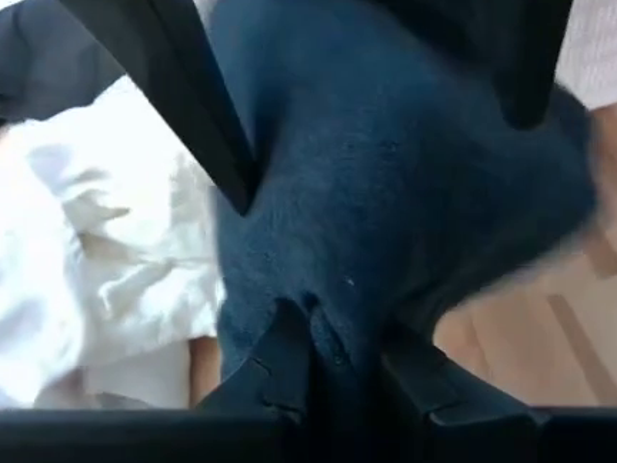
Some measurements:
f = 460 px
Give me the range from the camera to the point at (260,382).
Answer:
That's 7 cm.
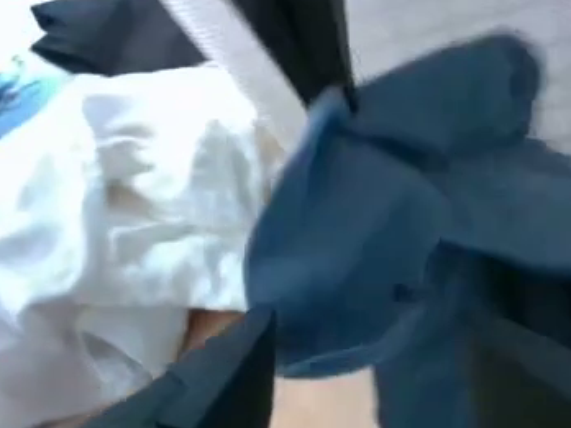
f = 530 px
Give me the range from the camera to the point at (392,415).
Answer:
That's 24 cm.
